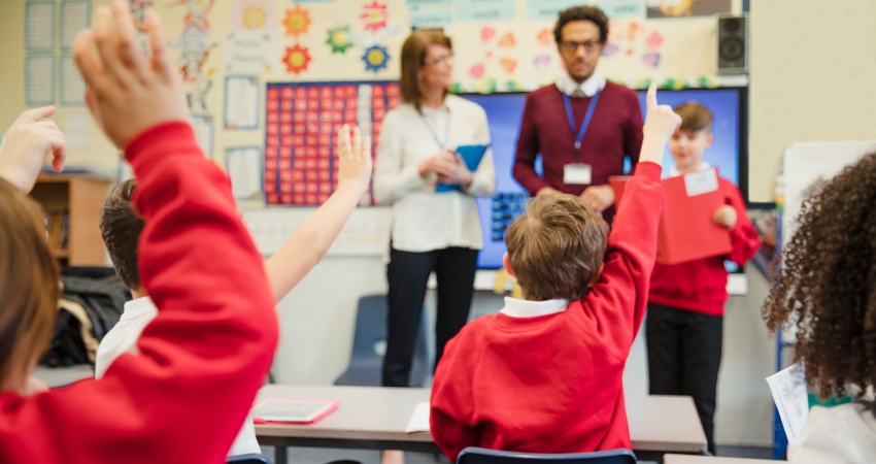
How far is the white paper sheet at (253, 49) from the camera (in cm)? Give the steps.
Endpoints: (223, 53), (277, 53)
Physical size ≈ 32.4 cm
Size in pixels = 277 - 223 = 54 px
Focal length ≈ 650 px
Distance from the camera = focal length · physical size / size in pixels = 650 · 32.4 / 54 = 390.0 cm
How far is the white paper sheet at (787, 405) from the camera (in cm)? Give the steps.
Endpoints: (771, 375), (794, 440)
Physical size ≈ 11.6 cm
Size in pixels = √((794 - 771)² + (440 - 375)²) = 69 px
Distance from the camera = focal length · physical size / size in pixels = 650 · 11.6 / 69 = 109.3 cm
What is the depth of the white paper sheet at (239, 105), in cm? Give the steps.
Endpoints: (242, 75), (241, 129)
Physical size ≈ 32.4 cm
Size in pixels = √((242 - 241)² + (129 - 75)²) = 54 px
Distance from the camera = focal length · physical size / size in pixels = 650 · 32.4 / 54 = 390.0 cm
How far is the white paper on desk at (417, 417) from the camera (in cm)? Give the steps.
Endpoints: (420, 402), (420, 431)
Physical size ≈ 7.1 cm
Size in pixels = 431 - 402 = 29 px
Distance from the camera = focal length · physical size / size in pixels = 650 · 7.1 / 29 = 159.1 cm
